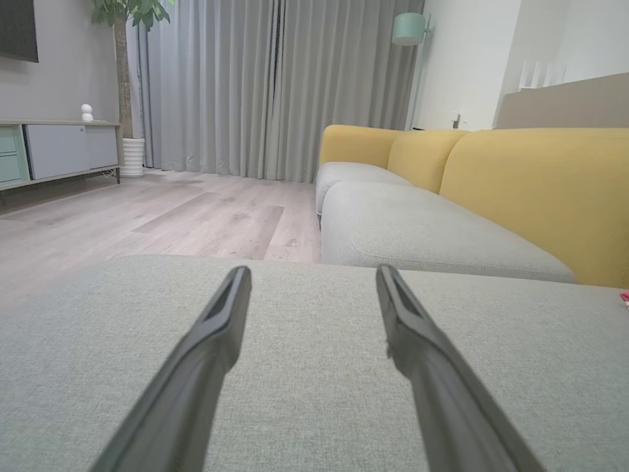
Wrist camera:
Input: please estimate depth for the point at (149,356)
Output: 26.7 cm.
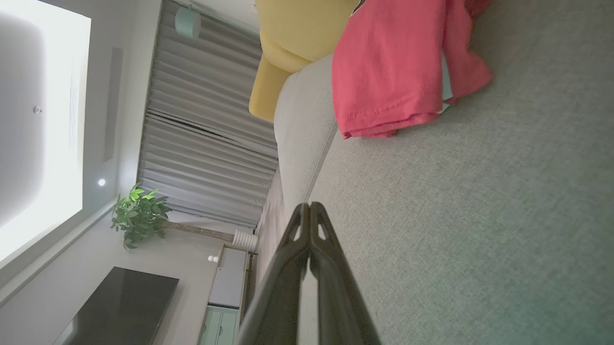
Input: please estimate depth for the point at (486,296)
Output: 11.9 cm.
